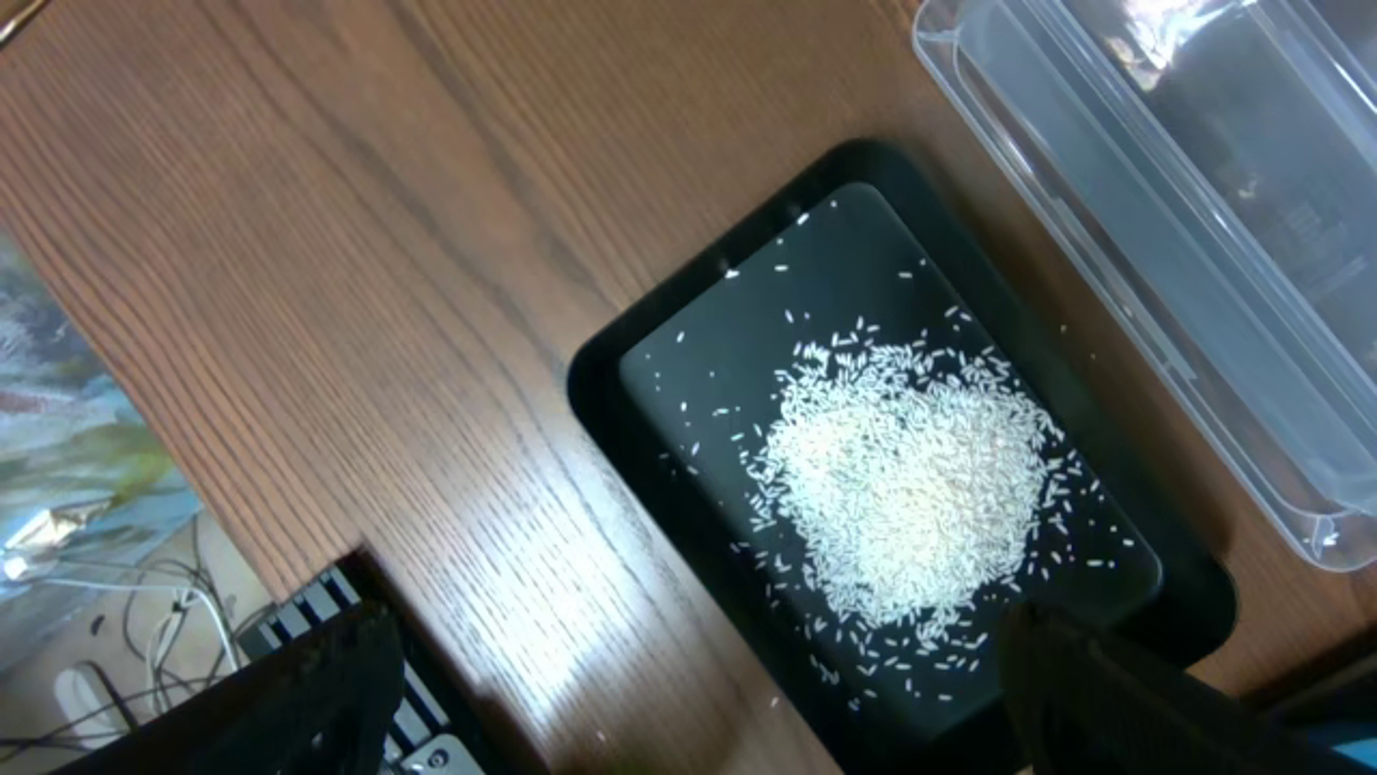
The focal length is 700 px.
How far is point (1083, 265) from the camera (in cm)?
33.1
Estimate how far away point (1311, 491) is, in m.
0.32
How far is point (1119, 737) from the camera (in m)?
0.08
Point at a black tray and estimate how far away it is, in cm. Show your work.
Location: (853, 250)
Endpoints: (732, 619), (1066, 367)
Size in pixels = √((1066 - 732)² + (619 - 367)²) = 418 px
True size ≈ 20.3 cm
Distance from the camera = focal length · true size / size in pixels = 700 · 20.3 / 418 = 34.0 cm
